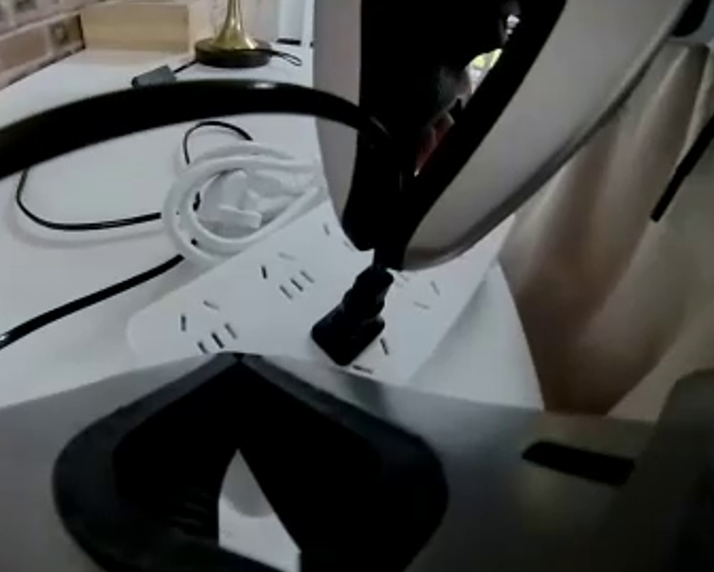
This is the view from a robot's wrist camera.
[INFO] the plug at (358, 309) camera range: 12 centimetres
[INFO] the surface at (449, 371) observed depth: 18 centimetres
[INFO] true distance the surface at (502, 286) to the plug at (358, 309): 15 centimetres
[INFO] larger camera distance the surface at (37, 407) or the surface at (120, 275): the surface at (120, 275)
